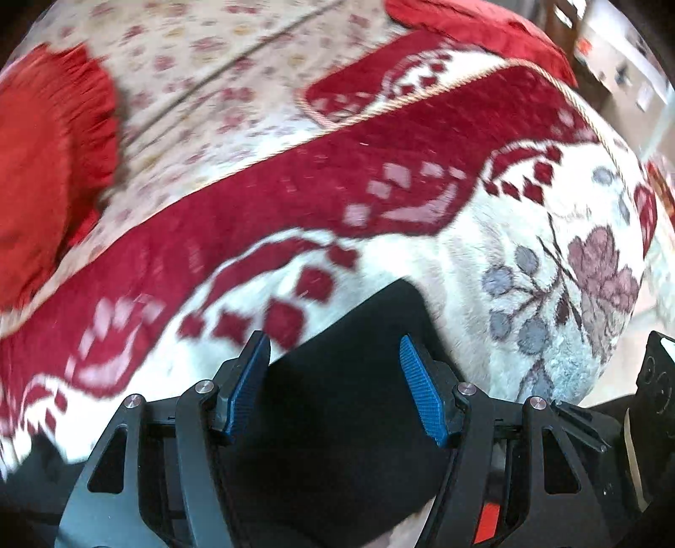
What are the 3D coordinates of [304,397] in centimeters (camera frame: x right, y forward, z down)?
(-1.4, 11.1, 5.6)

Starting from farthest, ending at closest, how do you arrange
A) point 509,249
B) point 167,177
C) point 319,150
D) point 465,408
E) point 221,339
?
point 167,177, point 319,150, point 509,249, point 221,339, point 465,408

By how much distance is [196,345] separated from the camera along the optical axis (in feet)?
0.44

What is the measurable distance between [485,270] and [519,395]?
0.10m

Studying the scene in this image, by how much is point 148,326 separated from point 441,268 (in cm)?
19.8

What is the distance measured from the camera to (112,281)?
0.492 ft

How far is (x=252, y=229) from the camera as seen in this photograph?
173mm

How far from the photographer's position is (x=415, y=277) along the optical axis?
16.1 cm

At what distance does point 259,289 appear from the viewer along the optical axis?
0.15m

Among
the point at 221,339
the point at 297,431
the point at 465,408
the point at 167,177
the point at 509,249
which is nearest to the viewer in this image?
the point at 465,408

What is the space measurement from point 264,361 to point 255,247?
0.09m

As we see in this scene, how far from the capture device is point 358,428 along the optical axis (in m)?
0.10

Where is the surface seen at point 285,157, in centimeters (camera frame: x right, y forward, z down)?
(-4.3, 20.9, -10.5)

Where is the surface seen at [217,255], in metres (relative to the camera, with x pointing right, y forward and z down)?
(-0.080, 0.164, -0.015)

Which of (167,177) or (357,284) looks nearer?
(357,284)

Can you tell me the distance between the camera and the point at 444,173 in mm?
200

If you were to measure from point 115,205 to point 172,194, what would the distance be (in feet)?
0.41

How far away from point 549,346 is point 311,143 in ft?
0.86

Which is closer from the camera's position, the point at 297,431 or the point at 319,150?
the point at 297,431

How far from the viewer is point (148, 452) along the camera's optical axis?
0.152 feet

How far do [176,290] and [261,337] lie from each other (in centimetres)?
8.7

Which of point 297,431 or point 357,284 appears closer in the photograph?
point 297,431

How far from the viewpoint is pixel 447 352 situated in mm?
142
